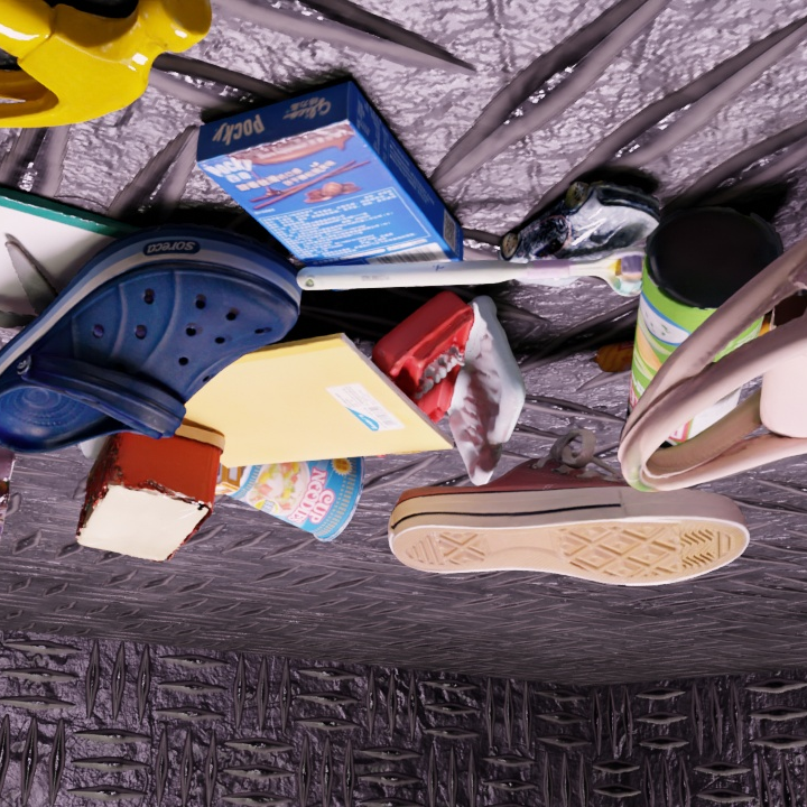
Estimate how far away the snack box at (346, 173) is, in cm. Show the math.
Opposite edges: (200, 128), (461, 258)
True size across the view ≈ 15.6 cm
Size in pixels = √((461 − 200)² + (258 − 128)²) = 292 px
Focal length ≈ 1030 px
Distance = focal length × true size ÷ size in pixels = 1030 × 15.6 ÷ 292 = 55.0 cm
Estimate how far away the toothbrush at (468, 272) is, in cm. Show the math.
Opposite edges: (297, 272), (641, 272)
True size across the view ≈ 19.0 cm
Size in pixels = 641 − 297 = 344 px
Distance = focal length × true size ÷ size in pixels = 1030 × 19.0 ÷ 344 = 56.9 cm
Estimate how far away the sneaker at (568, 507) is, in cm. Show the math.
Opposite edges: (391, 512), (750, 534)
True size across the view ≈ 25.4 cm
Size in pixels = √((750 − 391)² + (534 − 512)²) = 360 px
Distance = focal length × true size ÷ size in pixels = 1030 × 25.4 ÷ 360 = 72.7 cm
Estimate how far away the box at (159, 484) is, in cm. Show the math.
Opposite edges: (85, 492), (215, 492)
True size across the view ≈ 10.3 cm
Size in pixels = 215 − 85 = 130 px
Distance = focal length × true size ÷ size in pixels = 1030 × 10.3 ÷ 130 = 81.6 cm
